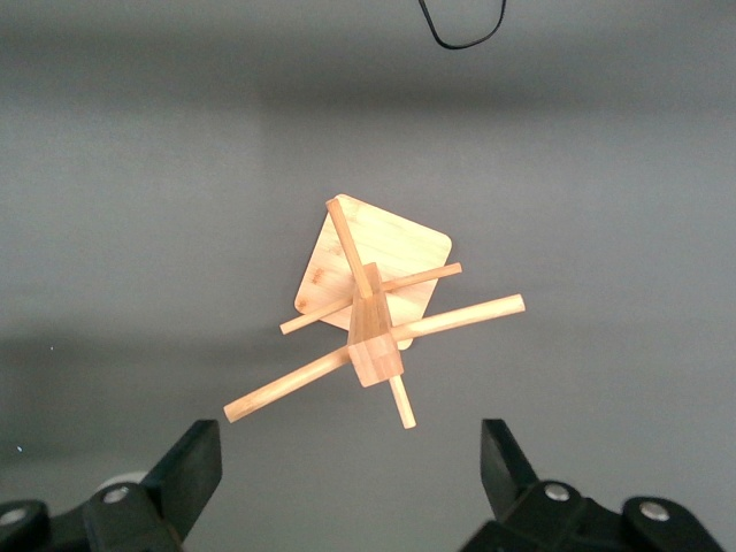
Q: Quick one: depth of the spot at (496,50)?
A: 54.7 cm.
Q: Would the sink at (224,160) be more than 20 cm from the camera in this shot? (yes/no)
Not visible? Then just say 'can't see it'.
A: can't see it
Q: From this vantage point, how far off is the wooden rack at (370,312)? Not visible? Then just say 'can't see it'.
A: 28.8 cm.
